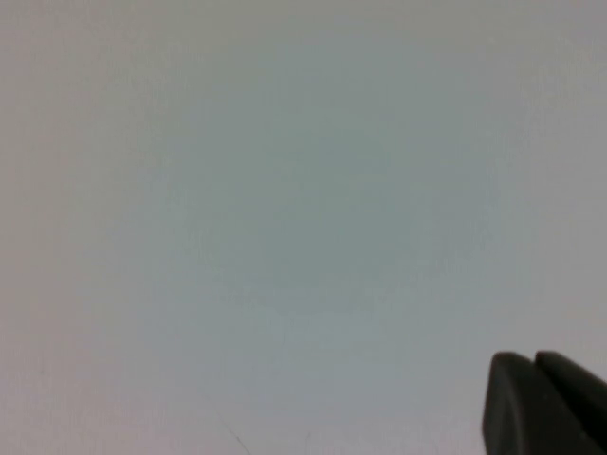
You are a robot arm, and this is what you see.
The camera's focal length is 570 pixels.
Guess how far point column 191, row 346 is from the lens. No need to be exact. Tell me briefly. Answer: Its depth is about 0.34 metres.
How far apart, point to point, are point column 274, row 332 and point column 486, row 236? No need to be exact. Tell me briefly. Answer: Approximately 0.13 metres.
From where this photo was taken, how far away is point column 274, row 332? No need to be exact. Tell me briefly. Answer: It's roughly 0.34 metres from the lens.
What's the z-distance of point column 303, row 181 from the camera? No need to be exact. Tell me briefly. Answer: I'd estimate 0.33 metres.
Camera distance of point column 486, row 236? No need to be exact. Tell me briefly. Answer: About 0.33 metres from the camera.
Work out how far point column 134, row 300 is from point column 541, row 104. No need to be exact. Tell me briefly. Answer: They're about 0.26 metres apart.
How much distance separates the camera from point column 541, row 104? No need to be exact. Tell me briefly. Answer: It's about 0.32 metres away.
